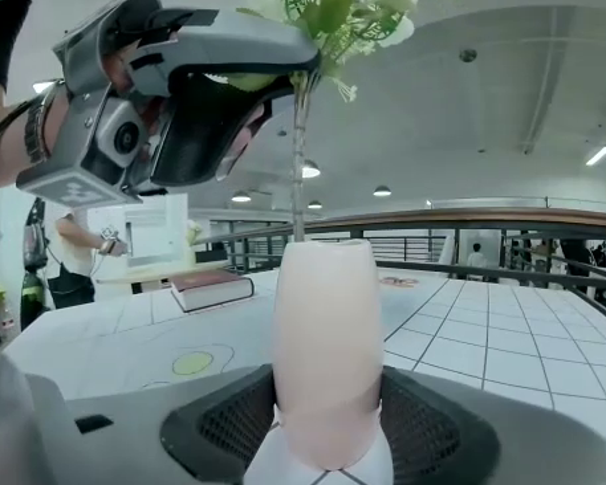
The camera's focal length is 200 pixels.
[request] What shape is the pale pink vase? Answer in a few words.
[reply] A tall, rounded cylinder
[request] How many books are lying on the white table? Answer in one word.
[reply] One
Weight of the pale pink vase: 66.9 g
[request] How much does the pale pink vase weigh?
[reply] The pale pink vase weighs 66.9 g.
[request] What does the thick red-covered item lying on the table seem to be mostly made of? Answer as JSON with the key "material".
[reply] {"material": "paper"}
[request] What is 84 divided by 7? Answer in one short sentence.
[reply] 84 divided by 7 is 12.
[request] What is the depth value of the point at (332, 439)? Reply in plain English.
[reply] 7.2cm from the camera.
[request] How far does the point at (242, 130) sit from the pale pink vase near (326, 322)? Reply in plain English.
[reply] Close to 12.8cm.
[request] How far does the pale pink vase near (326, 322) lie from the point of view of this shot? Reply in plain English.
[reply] That's 7.6cm.
